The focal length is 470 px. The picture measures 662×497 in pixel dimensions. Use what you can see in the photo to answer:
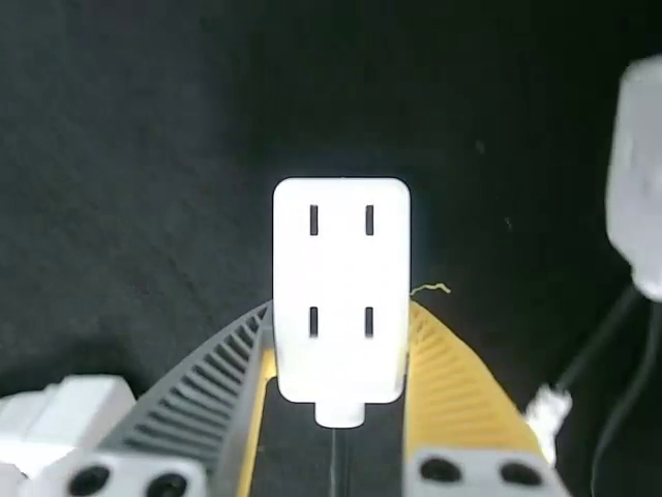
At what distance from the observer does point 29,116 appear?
0.329 ft

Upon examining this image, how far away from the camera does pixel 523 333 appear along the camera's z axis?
14.5 cm

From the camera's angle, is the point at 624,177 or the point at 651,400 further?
the point at 651,400

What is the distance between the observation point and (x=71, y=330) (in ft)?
0.442

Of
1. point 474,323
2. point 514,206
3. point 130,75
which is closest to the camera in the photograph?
point 130,75

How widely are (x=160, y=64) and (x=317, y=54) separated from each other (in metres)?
0.032

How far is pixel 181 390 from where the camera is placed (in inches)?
3.61

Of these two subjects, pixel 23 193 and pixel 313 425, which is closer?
pixel 23 193

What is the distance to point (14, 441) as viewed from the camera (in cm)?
13.1

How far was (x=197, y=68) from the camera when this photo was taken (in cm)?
9.7

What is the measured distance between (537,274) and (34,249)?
133mm

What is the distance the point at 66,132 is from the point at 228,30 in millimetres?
42

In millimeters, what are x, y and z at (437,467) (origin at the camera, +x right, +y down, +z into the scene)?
(18, 35, 74)

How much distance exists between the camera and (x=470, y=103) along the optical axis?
0.340 feet

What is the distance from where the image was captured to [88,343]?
5.43 inches

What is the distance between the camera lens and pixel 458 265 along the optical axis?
12.9 cm

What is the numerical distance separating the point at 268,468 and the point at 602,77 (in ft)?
0.543

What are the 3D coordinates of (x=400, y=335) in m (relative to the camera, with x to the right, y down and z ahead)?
(0.019, 0.022, 0.109)

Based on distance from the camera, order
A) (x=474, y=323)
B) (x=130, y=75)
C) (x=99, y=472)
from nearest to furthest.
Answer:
(x=99, y=472), (x=130, y=75), (x=474, y=323)

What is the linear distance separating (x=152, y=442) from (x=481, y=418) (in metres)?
0.058

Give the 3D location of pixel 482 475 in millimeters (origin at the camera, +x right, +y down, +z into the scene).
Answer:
(25, 36, 73)

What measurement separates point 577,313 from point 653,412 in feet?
0.227

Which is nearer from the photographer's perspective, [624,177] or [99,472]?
[99,472]
